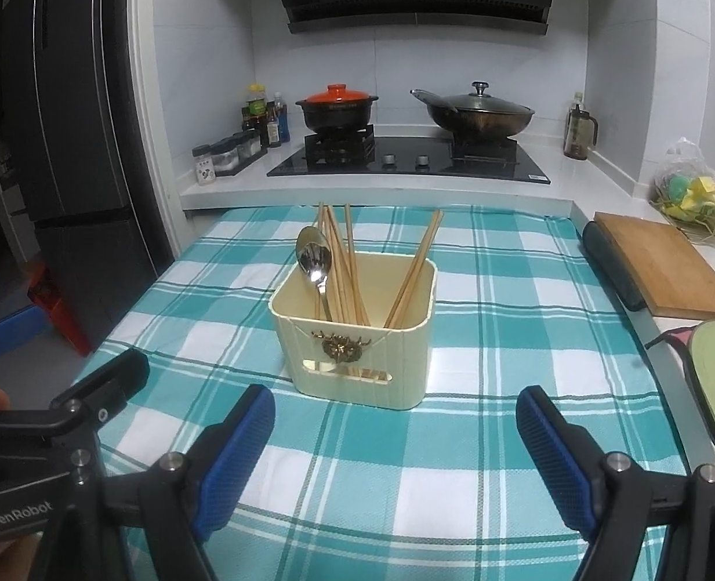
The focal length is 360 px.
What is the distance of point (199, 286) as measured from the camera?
2.009 feet

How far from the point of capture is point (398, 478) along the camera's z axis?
0.31m

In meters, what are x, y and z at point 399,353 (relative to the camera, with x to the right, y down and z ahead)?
(0.039, 0.059, 0.324)

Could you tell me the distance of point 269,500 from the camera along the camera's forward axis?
0.982 ft

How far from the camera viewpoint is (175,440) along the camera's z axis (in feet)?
1.17

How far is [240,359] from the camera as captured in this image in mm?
462

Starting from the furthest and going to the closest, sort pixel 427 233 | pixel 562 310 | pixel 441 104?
pixel 441 104 → pixel 562 310 → pixel 427 233

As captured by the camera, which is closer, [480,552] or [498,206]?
[480,552]

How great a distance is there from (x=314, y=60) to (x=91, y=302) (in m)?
1.33

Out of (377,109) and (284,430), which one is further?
(377,109)

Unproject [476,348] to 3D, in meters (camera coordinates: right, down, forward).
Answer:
(0.153, 0.075, 0.440)

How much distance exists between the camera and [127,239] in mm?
951

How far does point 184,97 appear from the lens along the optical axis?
0.82 metres

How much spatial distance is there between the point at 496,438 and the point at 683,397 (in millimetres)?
237

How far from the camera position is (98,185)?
0.87 m

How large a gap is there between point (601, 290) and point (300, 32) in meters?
1.22

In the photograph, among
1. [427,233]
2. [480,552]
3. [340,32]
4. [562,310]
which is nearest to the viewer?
[480,552]

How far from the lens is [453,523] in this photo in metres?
0.27

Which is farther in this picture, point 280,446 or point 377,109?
point 377,109

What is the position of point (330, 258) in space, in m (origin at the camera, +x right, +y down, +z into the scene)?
(-0.032, -0.037, 0.418)

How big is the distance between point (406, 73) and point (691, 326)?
116.3cm

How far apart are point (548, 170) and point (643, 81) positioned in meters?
0.40

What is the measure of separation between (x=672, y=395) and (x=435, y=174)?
0.71 meters
